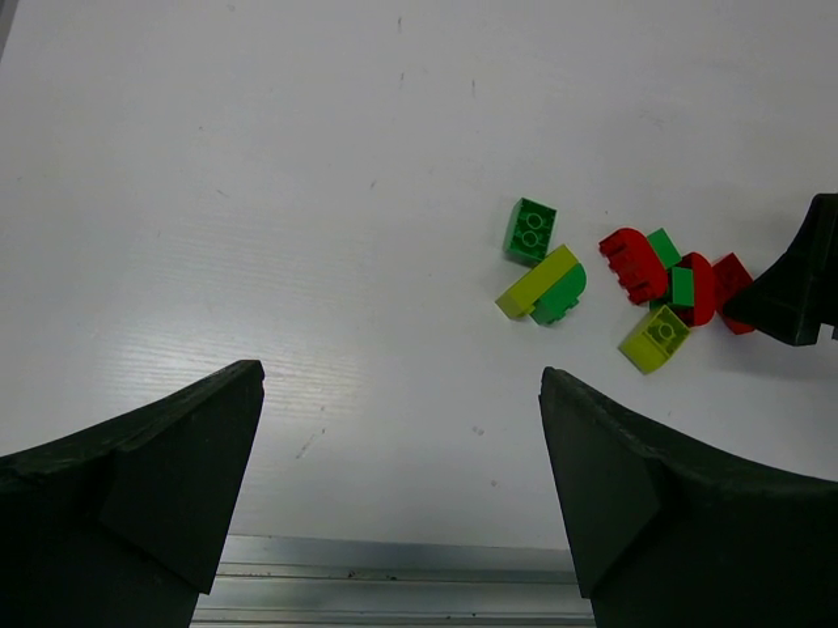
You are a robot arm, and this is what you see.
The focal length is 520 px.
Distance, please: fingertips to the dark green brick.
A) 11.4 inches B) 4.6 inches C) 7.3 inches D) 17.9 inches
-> A
